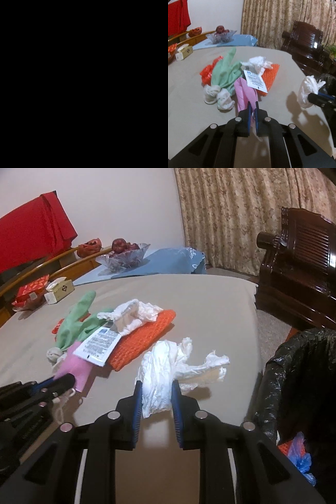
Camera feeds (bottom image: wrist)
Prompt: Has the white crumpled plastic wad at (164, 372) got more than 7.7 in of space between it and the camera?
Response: No.

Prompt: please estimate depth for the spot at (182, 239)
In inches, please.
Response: Roughly 87.9 in.

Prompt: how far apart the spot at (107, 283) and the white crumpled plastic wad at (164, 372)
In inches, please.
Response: Roughly 21.1 in.

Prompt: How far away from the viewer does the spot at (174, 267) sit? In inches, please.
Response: Roughly 24.8 in.

